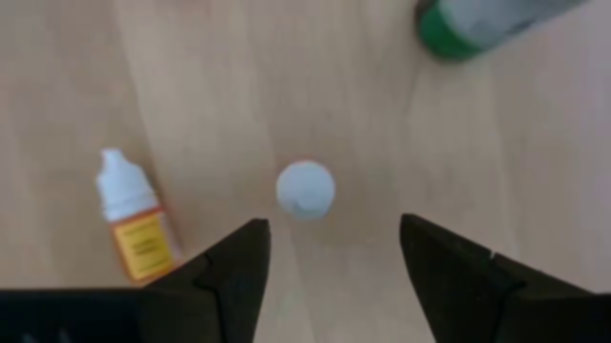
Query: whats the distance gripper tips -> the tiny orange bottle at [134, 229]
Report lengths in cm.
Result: 7
